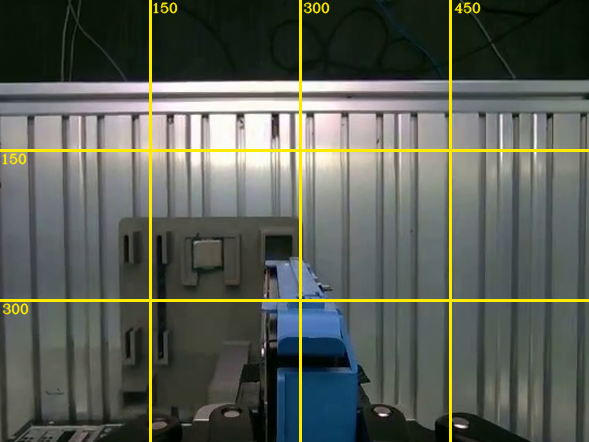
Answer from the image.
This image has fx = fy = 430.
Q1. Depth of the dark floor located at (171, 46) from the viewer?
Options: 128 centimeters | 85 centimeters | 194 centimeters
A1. 128 centimeters

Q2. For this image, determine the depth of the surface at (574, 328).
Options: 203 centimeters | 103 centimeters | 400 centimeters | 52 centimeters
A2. 52 centimeters

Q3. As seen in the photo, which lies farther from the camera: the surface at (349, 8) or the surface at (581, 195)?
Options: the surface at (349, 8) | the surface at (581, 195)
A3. the surface at (349, 8)

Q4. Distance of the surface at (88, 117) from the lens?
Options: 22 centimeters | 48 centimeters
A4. 48 centimeters

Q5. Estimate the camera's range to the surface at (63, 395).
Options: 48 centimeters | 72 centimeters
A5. 48 centimeters

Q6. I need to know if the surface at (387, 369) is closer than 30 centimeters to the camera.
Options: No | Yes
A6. No

